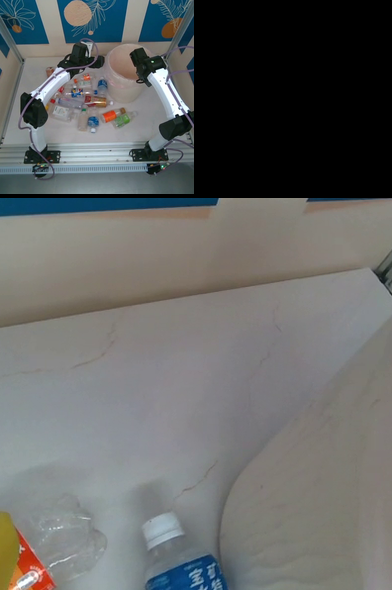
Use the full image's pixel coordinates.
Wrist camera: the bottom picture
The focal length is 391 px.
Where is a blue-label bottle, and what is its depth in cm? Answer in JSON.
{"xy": [184, 584], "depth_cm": 27.1}
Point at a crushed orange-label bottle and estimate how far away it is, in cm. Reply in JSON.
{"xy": [49, 549], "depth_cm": 26.9}
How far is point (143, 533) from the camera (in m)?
0.34
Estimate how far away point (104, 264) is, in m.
0.41
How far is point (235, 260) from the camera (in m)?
0.50
